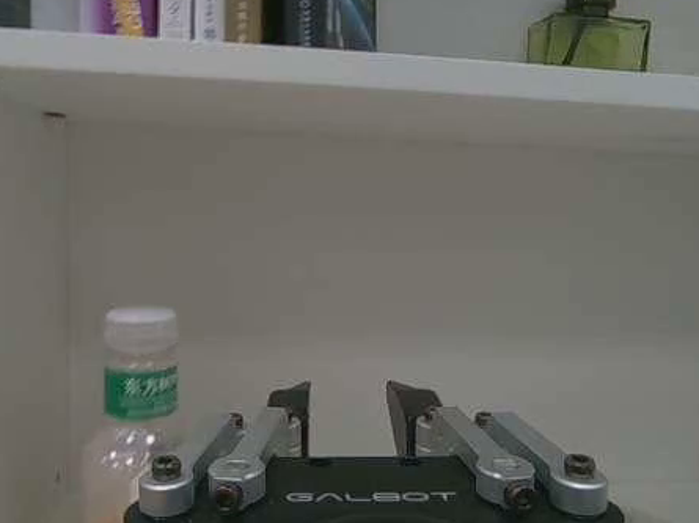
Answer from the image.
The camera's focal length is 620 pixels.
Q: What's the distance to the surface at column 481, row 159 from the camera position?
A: 54.0 centimetres
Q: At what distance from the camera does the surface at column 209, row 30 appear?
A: 32.9 centimetres
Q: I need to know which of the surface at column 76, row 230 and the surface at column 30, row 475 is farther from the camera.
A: the surface at column 76, row 230
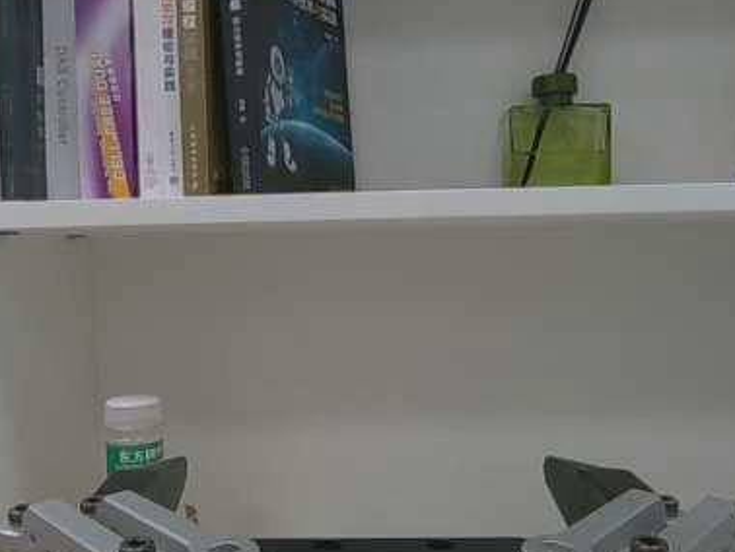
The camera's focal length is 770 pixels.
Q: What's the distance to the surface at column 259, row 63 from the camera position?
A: 55.5 centimetres
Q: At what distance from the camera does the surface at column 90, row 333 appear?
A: 71.7 centimetres
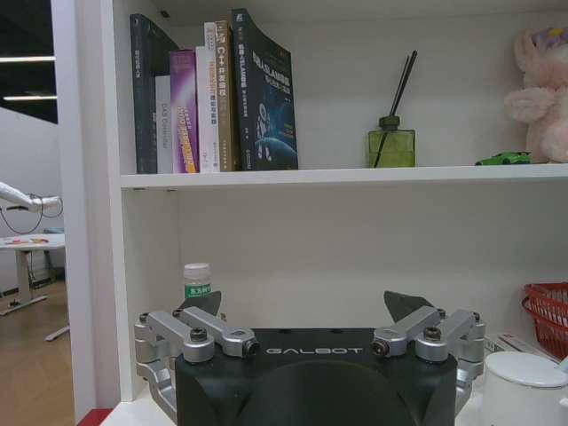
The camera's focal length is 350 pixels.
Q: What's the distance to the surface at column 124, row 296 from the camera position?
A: 51.6 centimetres
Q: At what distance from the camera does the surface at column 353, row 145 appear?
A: 72.1 centimetres
